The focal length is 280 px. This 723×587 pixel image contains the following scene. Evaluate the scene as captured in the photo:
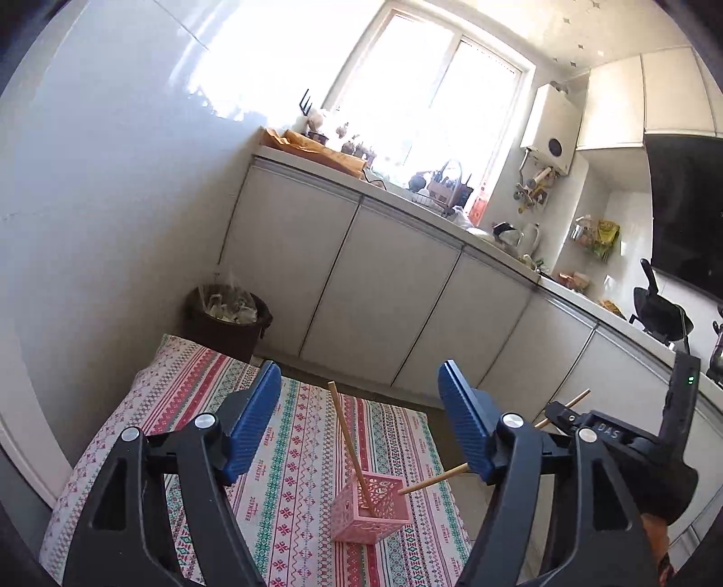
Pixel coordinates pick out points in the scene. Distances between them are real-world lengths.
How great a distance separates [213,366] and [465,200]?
4.670 ft

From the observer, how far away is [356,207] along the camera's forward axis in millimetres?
880

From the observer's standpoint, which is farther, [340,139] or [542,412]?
[340,139]

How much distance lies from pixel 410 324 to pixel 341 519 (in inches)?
31.91

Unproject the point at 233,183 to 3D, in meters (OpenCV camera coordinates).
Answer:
(-0.398, -0.349, 0.752)

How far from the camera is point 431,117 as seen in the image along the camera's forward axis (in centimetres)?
138.0

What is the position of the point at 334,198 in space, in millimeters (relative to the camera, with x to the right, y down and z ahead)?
(-90, -315, 866)

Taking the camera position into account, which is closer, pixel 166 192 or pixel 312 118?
pixel 166 192

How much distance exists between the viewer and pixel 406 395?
1158mm

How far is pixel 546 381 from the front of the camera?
0.795 meters

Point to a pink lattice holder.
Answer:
[368, 513]

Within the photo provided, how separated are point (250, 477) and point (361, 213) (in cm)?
79.7

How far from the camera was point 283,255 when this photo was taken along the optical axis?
2.999 feet

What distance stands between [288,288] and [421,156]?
3.629 ft

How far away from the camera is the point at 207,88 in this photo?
36.9 centimetres

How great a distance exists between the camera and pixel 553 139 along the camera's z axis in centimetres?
114.6

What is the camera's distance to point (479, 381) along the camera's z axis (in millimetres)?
1156

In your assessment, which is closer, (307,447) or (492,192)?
(307,447)

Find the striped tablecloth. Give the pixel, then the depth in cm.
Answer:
[289, 456], 38.2 cm

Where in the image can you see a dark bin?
[227, 320]
